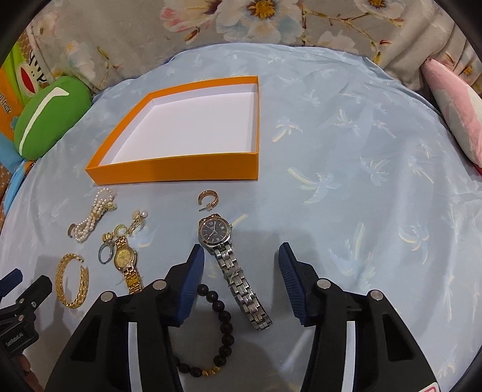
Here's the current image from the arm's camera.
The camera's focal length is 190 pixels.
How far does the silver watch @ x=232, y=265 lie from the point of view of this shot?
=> 4.8 inches
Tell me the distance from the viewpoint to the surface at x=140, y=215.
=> 6.1 inches
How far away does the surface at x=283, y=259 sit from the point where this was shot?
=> 4.3 inches
